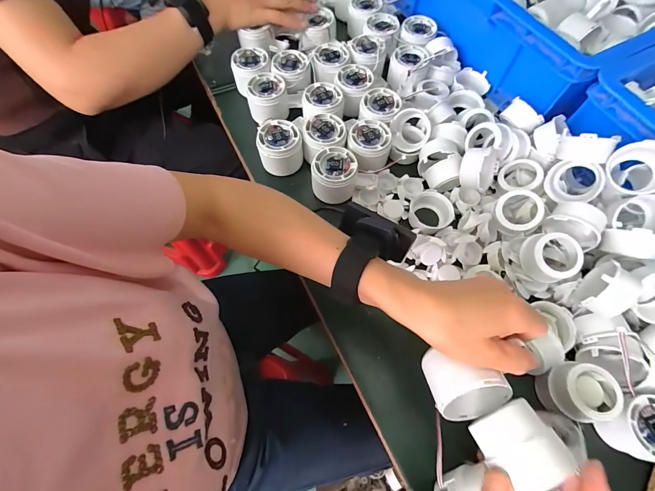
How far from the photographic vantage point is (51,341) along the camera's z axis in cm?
16.9

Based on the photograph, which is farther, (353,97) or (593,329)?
(353,97)

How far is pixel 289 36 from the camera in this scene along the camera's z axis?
1.643 ft

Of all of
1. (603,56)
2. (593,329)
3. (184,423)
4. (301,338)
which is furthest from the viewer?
(301,338)

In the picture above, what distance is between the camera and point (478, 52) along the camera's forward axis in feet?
1.606

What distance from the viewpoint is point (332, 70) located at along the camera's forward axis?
1.518ft

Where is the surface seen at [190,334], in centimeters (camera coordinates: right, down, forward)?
(-11.1, 7.3, 25.5)

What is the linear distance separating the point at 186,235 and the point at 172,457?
0.178 m

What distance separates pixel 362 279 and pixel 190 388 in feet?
0.510

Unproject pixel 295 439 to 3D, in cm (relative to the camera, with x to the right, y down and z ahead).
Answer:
(-4.9, 29.8, 48.1)

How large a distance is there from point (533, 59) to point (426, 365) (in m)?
0.424

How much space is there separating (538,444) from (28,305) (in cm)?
32.1

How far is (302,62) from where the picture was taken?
0.461m

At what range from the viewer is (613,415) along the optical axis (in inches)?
11.01

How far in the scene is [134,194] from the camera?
0.756 ft

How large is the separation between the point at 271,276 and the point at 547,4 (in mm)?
665

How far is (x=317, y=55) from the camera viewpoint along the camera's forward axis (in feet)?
1.548

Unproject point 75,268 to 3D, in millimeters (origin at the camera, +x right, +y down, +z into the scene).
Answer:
(-160, 15, 199)

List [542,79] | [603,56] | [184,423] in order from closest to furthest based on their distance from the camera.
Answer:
[184,423]
[603,56]
[542,79]

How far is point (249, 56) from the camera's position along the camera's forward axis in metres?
0.462

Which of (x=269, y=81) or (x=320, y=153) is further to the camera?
(x=269, y=81)

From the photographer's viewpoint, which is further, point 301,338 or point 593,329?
point 301,338

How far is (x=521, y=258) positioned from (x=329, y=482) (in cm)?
42.9
